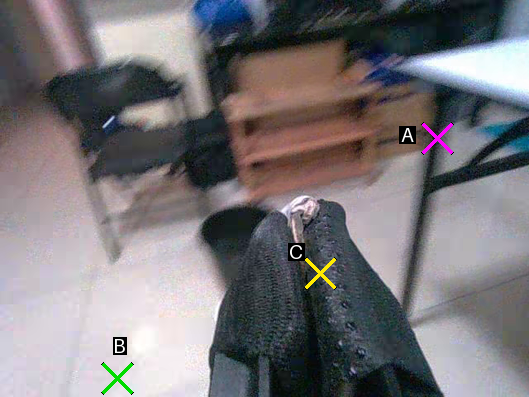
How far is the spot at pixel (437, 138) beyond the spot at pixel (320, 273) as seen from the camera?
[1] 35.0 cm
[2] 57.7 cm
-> 2
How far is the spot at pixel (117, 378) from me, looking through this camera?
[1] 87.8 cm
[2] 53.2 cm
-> 1
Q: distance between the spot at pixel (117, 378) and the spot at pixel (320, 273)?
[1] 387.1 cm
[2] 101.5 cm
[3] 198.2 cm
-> 2
